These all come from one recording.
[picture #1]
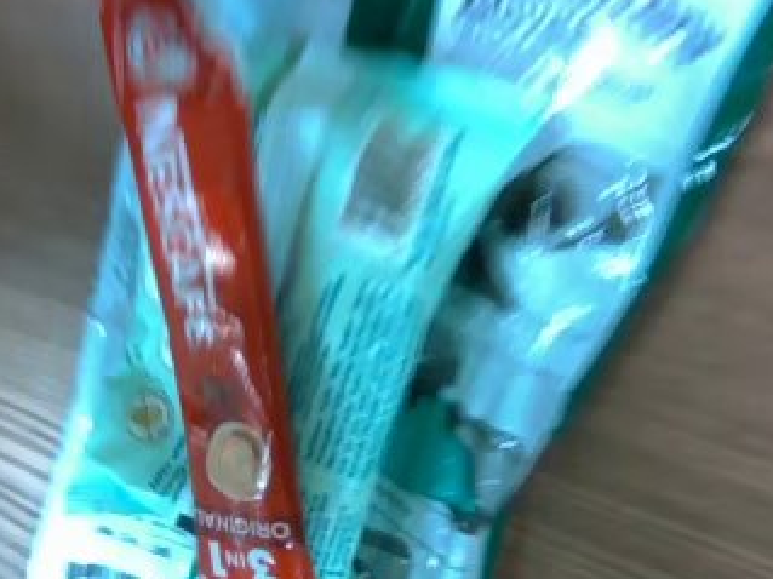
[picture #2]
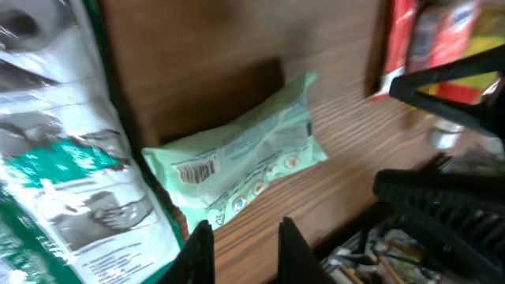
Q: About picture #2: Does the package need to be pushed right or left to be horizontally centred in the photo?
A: right
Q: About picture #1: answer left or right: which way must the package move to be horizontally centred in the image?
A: left
